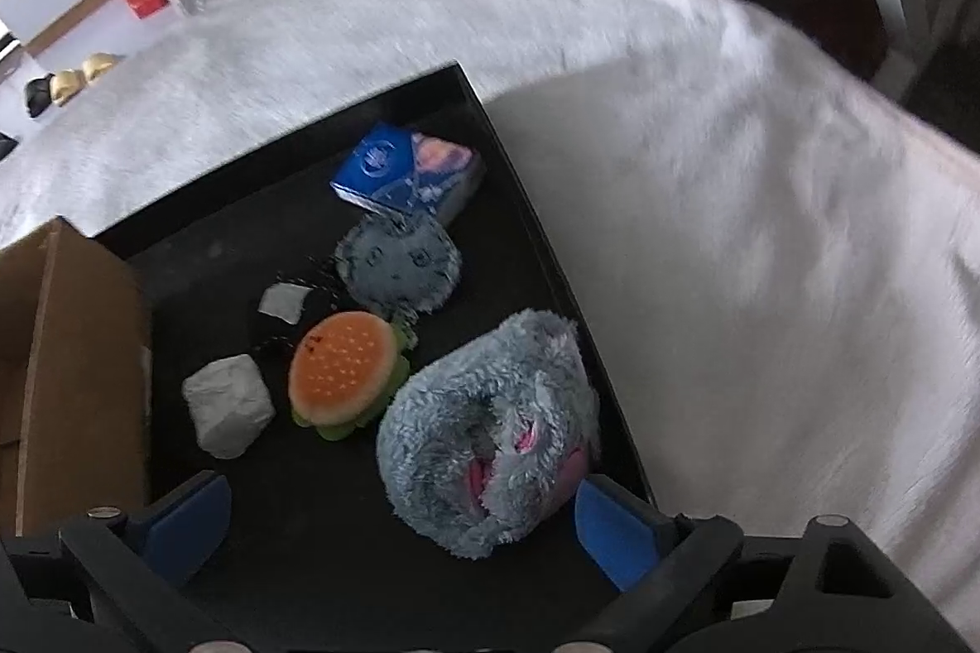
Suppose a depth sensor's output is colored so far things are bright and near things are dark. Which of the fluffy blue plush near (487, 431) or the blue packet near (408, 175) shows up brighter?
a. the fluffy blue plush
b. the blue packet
b
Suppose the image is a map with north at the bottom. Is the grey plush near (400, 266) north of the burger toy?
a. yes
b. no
b
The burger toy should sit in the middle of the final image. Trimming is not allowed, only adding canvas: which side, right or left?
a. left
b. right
a
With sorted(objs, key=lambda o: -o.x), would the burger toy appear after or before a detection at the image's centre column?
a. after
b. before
a
